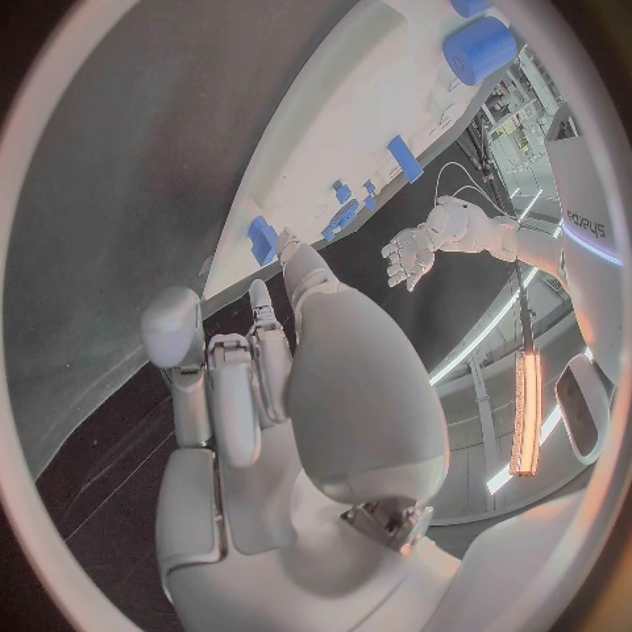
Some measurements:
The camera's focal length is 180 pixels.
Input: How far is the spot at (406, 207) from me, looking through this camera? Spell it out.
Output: seventy centimetres
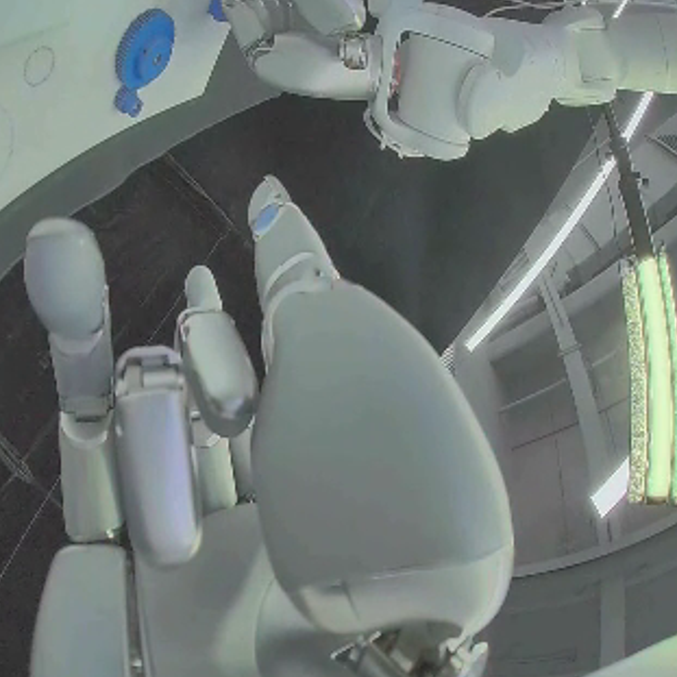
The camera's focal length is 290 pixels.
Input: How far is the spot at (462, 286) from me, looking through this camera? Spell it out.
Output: one hundred eighteen centimetres
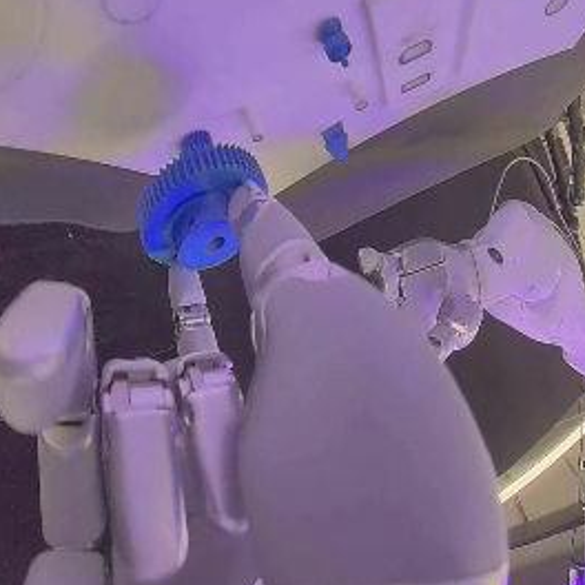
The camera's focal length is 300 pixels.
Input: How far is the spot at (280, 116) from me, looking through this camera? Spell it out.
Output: twenty centimetres
